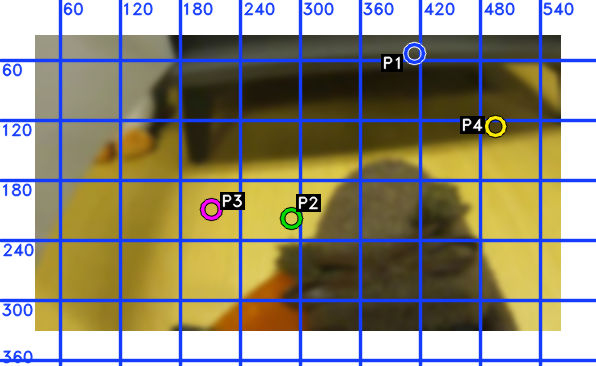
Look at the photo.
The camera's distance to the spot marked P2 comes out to 0.232 m.
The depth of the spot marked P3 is 0.252 m.
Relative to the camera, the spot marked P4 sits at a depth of 0.259 m.
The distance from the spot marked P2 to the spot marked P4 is 0.226 m.
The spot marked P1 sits 0.171 m from the camera.
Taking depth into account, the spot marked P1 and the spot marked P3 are 0.209 m apart.
